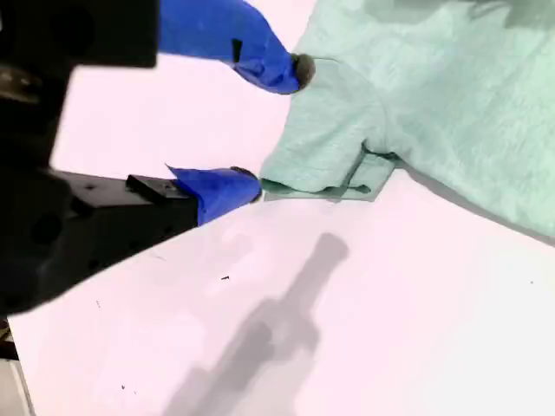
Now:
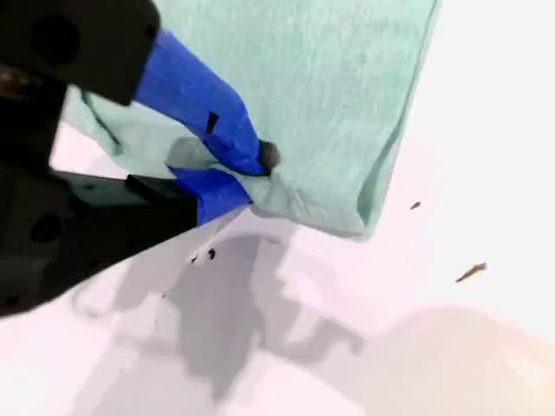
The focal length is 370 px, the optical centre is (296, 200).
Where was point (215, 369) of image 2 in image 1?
out of view
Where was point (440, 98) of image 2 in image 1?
out of view
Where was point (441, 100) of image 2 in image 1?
out of view
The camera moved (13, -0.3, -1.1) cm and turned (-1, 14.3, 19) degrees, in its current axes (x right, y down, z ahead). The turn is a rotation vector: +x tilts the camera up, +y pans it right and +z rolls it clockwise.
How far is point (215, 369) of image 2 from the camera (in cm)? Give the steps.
Match in image 1: out of view, so can't triangulate
Depth ≈ 11.7 cm
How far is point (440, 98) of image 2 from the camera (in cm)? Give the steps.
Match in image 1: out of view, so can't triangulate
Depth ≈ 10.6 cm
